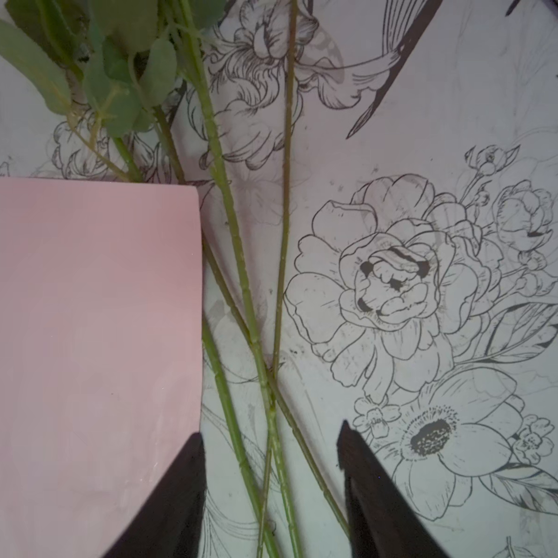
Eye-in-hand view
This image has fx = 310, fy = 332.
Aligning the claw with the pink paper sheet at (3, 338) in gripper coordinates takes 0.169 metres left and 0.039 metres down.
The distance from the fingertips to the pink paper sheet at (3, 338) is 0.201 metres.
